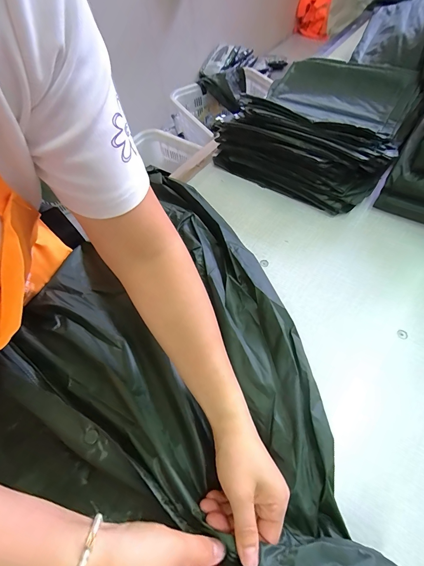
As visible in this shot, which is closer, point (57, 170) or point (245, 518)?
point (57, 170)

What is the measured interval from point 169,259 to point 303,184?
0.347 metres

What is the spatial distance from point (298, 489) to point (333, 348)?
173mm

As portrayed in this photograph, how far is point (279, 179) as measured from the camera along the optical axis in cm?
53.1

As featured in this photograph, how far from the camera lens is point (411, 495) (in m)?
0.297

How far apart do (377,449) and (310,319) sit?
0.557 feet

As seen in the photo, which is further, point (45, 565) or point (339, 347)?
point (339, 347)

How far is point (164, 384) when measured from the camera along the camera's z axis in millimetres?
358

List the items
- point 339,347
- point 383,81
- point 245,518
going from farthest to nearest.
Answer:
point 383,81 → point 339,347 → point 245,518

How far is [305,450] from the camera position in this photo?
0.299 m

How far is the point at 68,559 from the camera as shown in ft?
0.646

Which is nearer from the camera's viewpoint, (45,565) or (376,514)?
(45,565)

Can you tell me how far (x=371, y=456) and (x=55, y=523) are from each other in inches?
12.64

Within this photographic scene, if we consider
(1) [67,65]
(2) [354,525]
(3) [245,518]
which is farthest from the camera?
(2) [354,525]

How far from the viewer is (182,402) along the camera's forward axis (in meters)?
0.337

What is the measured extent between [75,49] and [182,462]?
0.369m

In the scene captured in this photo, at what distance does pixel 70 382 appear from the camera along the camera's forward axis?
0.359 meters

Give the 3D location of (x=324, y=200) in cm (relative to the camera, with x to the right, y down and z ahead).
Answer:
(20.3, -15.0, 50.2)

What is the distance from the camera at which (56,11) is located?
0.501 ft

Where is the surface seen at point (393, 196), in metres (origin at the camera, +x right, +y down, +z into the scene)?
(0.319, -0.152, 0.486)

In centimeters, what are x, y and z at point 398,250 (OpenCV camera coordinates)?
(30.6, -5.3, 45.5)

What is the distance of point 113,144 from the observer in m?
0.215

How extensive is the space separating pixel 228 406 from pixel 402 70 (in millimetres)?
740
